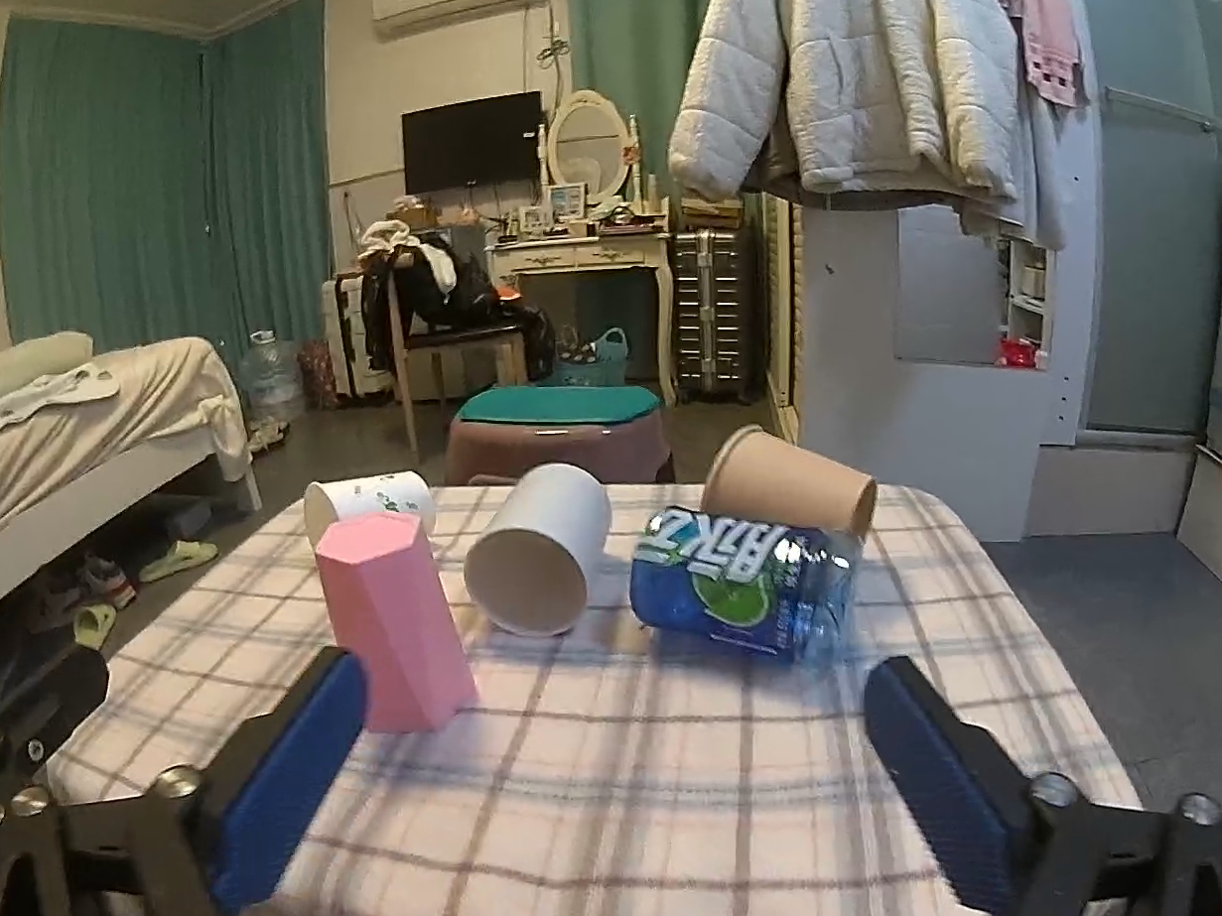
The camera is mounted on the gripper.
Prompt: Going left to right through the image, is the bottle at (742, 583) the first of the bottle at (742, 583) and the pink cup you would count?
A) yes
B) no
Response: B

Prompt: Which direction, left or right, is a sideways-moving arm going if it passes over the pink cup before the bottle at (742, 583)?
A) left
B) right
Response: B

